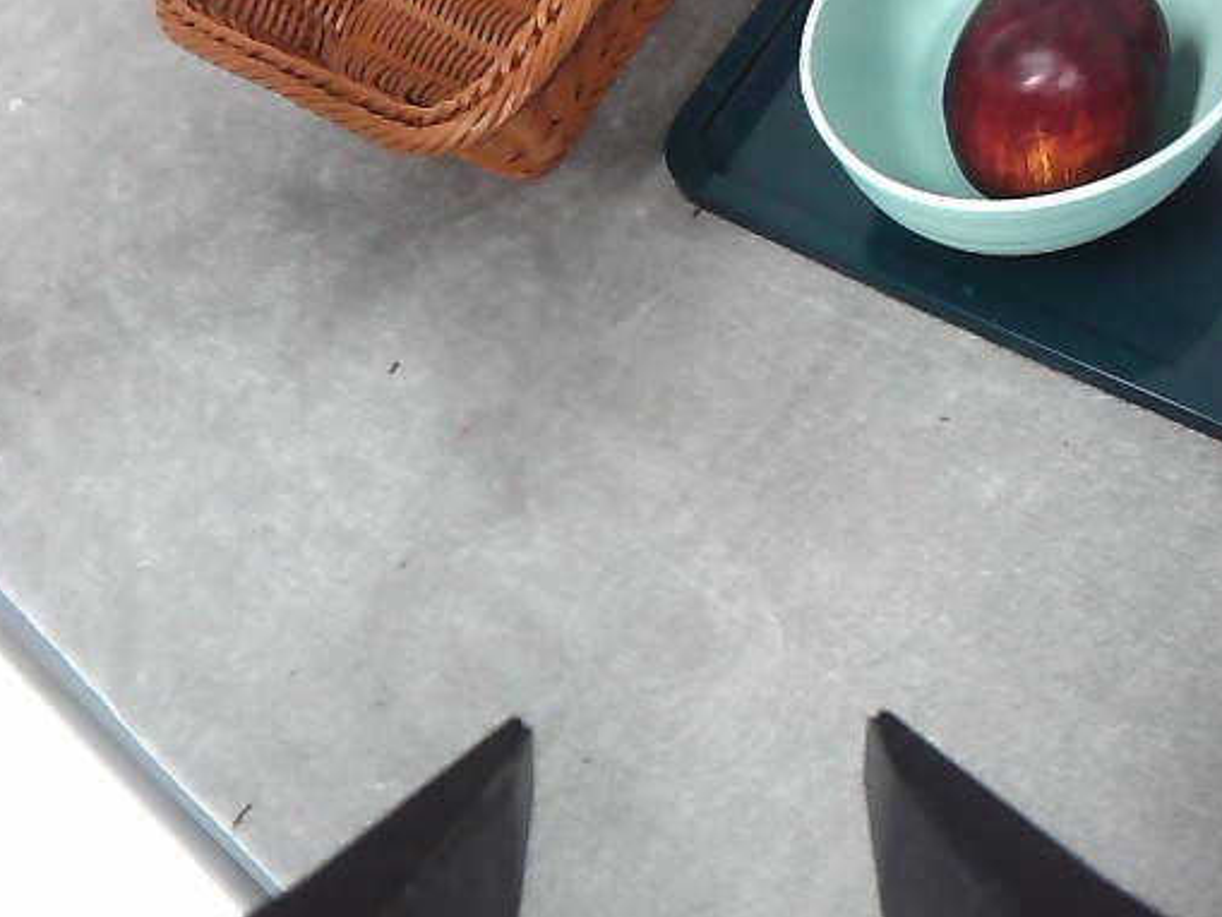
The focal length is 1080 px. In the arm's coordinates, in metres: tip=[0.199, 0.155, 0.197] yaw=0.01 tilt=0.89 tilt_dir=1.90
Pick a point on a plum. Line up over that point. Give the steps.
Plum: at (1055, 75)
Going straight down, the gripper lands at: (942, 904)
Error right in the picture ≈ 0.057 m
Error up in the picture ≈ 0.194 m
Picture right, in the arm's axes = (cos(yaw), sin(yaw)) = (cos(0.01), sin(0.01)) = (1.000, 0.010)
Picture up, in the arm's axes = (-sin(yaw), cos(yaw)) = (-0.010, 1.000)
Move = error right * picture right + error up * picture up = 0.057 * (1.000, 0.010) + 0.194 * (-0.010, 1.000) = (0.055, 0.195) m
Goal = tip + move = (0.199, 0.155) + (0.055, 0.195) = (0.254, 0.350) m
Distance to move = sqrt(0.055^2 + 0.195^2) = 0.203 m
Already lined up (within 0.02 m)? 0.203 >= 0.02, so no
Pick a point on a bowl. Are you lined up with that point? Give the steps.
Bowl: at (870, 121)
Going straight down, the gripper lands at: (942, 904)
Error right in the picture ≈ 0.006 m (as if seen from straight overhead; perspective puts the point's pixel left of the landing spot)
Error up in the picture ≈ 0.216 m
Picture right, in the arm's axes = (cos(yaw), sin(yaw)) = (cos(0.01), sin(0.01)) = (1.000, 0.010)
Picture up, in the arm's axes = (-sin(yaw), cos(yaw)) = (-0.010, 1.000)
Move = error right * picture right + error up * picture up = 0.006 * (1.000, 0.010) + 0.216 * (-0.010, 1.000) = (0.004, 0.216) m
Goal = tip + move = (0.199, 0.155) + (0.004, 0.216) = (0.203, 0.371) m
Distance to move = sqrt(0.004^2 + 0.216^2) = 0.216 m
Lined up (within 0.02 m)? 0.216 >= 0.02, so no
